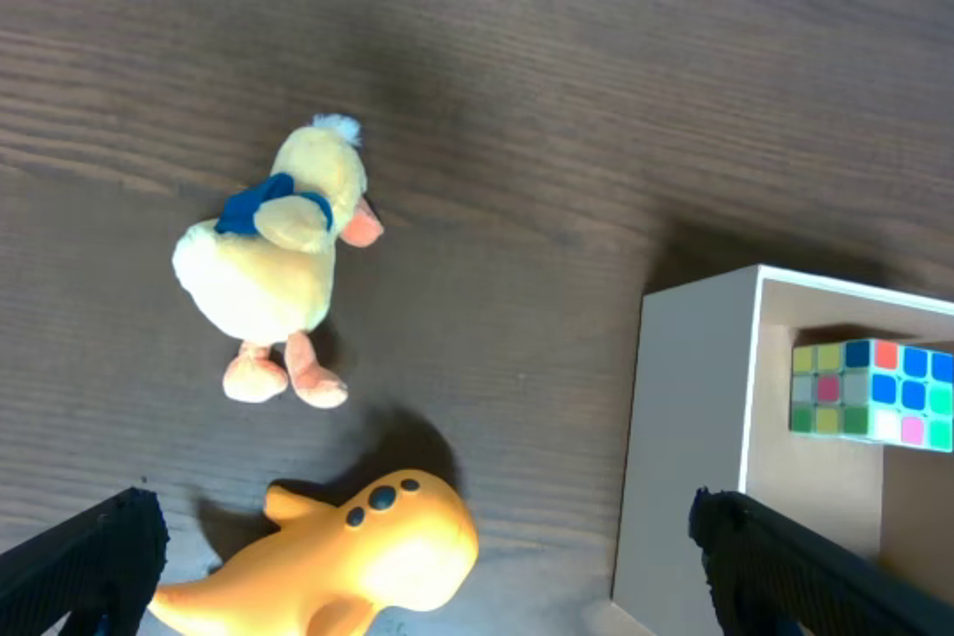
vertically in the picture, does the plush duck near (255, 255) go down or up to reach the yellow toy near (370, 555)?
down
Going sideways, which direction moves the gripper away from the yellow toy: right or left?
right
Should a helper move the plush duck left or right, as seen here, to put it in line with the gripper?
right
